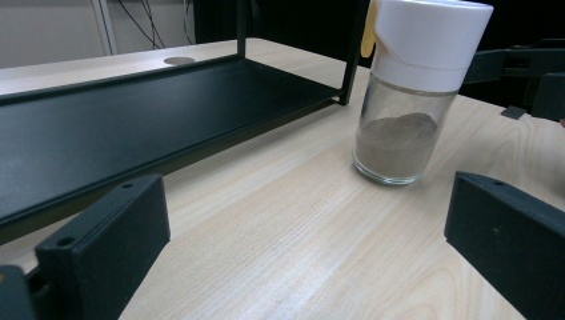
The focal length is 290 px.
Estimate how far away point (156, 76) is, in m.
0.351
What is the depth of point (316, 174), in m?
0.240
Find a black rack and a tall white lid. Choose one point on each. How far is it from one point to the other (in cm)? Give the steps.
Black rack: at (95, 134), depth ≈ 23.7 cm
Tall white lid: at (428, 30), depth ≈ 15.2 cm
Difference across the image ≈ 23.6 cm
Depth difference = 23.7 − 15.2 = 8.5 cm
Straight-line distance = √(difference across the image² + depth difference²) = √(23.6² + 8.5²) = 25.1 cm
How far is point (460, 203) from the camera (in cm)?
8.6
